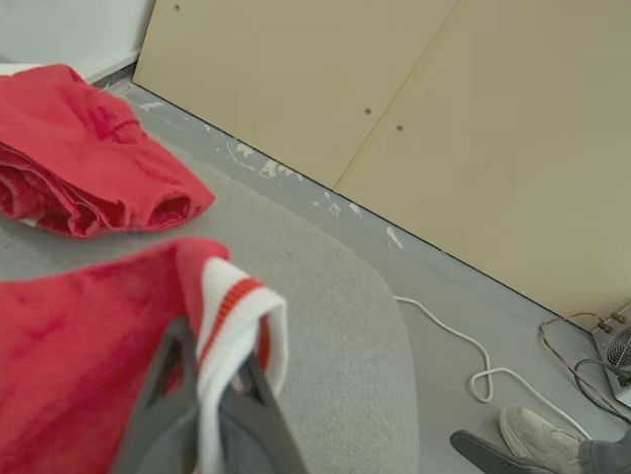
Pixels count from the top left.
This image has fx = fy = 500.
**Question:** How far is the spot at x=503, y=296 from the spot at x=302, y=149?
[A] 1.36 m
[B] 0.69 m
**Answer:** [B] 0.69 m

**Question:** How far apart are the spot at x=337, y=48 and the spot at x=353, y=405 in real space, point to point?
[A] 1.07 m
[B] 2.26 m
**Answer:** [A] 1.07 m

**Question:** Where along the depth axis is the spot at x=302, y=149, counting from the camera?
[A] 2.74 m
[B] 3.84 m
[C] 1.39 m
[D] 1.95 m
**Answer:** [C] 1.39 m

